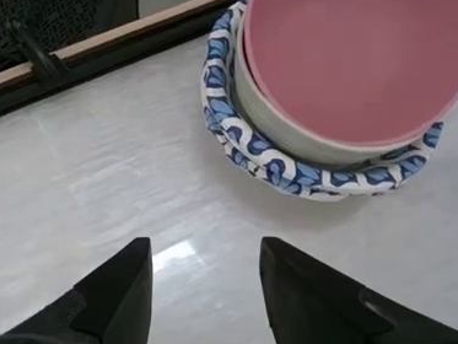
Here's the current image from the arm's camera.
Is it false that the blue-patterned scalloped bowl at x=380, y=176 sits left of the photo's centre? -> yes
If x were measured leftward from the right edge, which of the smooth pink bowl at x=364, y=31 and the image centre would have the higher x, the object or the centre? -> the centre
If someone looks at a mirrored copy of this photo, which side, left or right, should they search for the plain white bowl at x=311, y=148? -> left
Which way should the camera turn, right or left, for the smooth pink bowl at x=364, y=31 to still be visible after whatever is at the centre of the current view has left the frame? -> right
